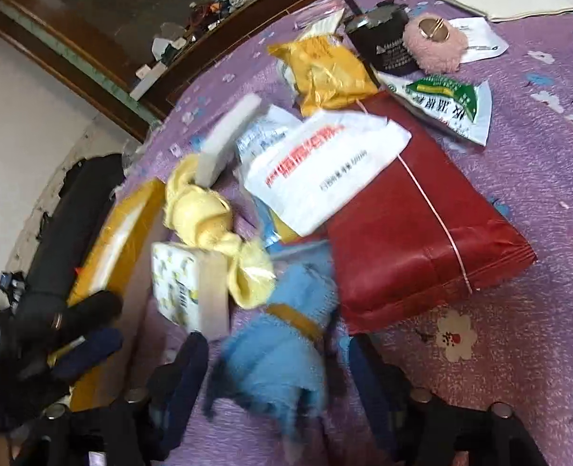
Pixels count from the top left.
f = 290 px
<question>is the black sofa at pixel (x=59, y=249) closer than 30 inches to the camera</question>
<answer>no</answer>
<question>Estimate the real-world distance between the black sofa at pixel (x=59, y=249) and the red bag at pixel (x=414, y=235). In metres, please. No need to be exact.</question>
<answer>1.41 metres</answer>
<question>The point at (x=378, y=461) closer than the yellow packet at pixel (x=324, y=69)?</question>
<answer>yes</answer>
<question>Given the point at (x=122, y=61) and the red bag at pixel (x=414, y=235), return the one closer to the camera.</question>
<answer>the red bag at pixel (x=414, y=235)</answer>
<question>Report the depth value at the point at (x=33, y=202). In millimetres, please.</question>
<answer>1110 millimetres</answer>
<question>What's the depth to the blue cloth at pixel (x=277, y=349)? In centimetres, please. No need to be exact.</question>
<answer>11 centimetres</answer>
